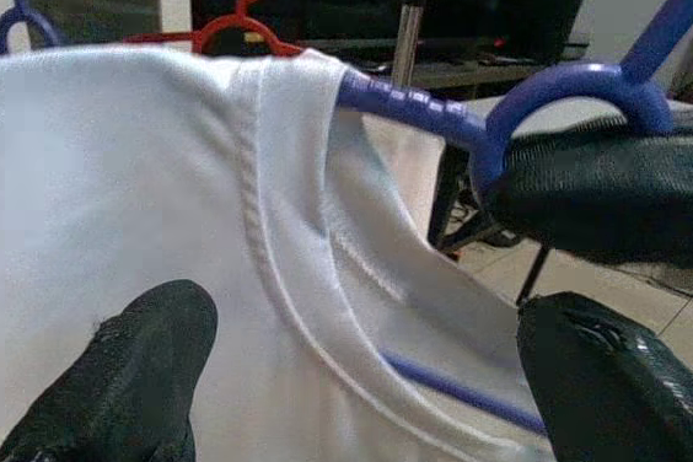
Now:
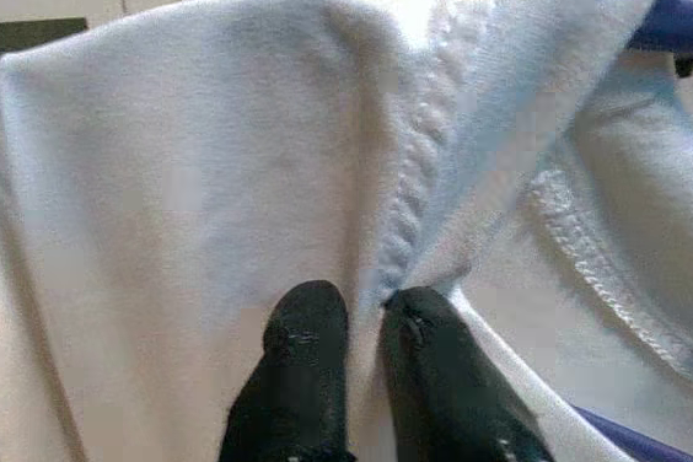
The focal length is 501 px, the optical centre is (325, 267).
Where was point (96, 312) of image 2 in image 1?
out of view
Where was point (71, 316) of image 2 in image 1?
out of view
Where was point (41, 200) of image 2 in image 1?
out of view
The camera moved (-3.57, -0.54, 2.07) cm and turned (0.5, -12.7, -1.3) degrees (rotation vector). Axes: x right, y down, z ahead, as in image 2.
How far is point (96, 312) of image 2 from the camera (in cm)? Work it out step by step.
Match in image 1: out of view, so can't triangulate
Depth ≈ 13.1 cm
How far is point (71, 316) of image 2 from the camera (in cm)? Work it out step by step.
Match in image 1: out of view, so can't triangulate
Depth ≈ 13.4 cm
